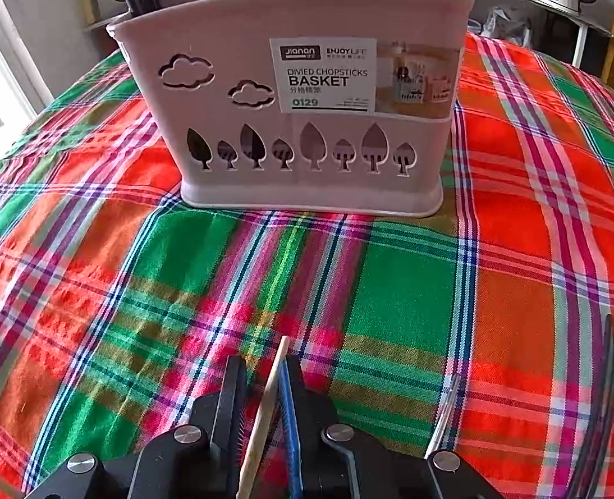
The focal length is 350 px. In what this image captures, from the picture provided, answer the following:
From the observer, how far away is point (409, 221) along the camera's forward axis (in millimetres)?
163

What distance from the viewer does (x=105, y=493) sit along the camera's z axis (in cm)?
5.3

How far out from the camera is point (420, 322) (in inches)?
5.25

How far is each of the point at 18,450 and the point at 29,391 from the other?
0.033 m

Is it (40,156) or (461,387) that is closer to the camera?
(461,387)

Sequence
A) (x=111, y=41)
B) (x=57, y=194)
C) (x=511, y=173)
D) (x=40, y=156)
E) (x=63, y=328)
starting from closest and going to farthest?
(x=63, y=328)
(x=511, y=173)
(x=57, y=194)
(x=40, y=156)
(x=111, y=41)

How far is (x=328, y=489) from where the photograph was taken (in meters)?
0.063

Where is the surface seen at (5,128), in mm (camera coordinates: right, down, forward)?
(-2744, -1249, 2158)

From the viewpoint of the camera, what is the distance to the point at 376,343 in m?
0.130

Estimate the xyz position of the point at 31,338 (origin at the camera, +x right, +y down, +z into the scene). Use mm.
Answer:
(-148, 46, 138)

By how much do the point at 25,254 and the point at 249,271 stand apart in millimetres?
160

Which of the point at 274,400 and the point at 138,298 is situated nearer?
the point at 274,400

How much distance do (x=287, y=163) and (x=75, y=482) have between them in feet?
0.491

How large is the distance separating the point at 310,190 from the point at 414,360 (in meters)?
0.094

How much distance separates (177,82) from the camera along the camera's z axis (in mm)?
127

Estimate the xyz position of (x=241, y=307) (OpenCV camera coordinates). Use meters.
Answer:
(-0.028, 0.025, 0.144)

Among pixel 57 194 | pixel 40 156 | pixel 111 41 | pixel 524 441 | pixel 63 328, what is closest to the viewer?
pixel 524 441

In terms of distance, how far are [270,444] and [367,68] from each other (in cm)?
14.1

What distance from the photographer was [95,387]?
0.404 feet

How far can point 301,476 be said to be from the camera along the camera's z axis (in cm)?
6.6

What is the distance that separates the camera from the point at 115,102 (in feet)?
0.960

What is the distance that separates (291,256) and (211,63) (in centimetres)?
9.1

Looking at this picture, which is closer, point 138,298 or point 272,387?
point 272,387
